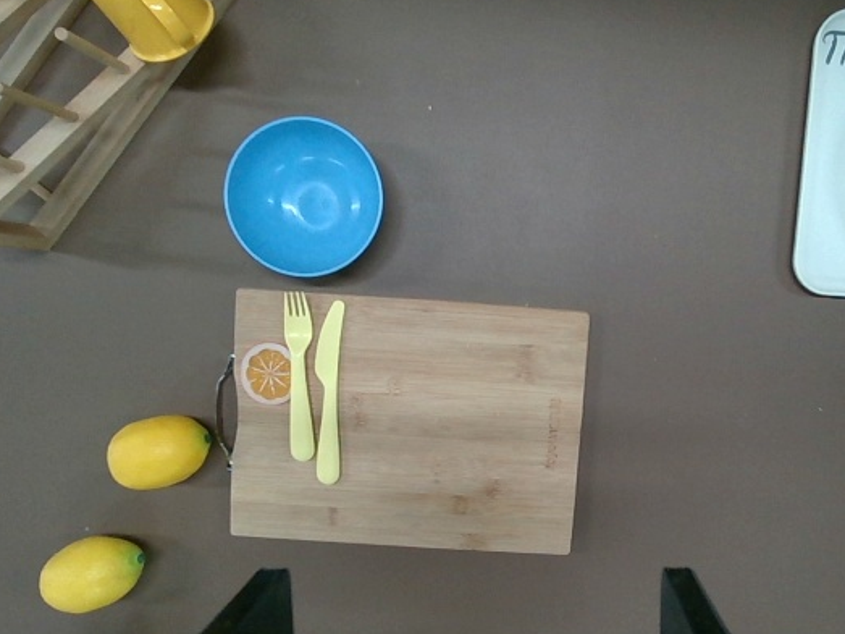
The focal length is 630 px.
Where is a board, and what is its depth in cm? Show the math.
Location: (430, 427)
Opposite edges: (221, 411), (581, 433)
Span in pixels = √((581 − 221)² + (433 − 411)²) = 361 px
Physical span ≈ 34.2 cm
Depth = focal length × physical span ÷ span in pixels = 630 × 34.2 ÷ 361 = 59.7 cm
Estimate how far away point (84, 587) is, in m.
0.547
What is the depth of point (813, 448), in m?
0.617
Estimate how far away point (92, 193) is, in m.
0.569
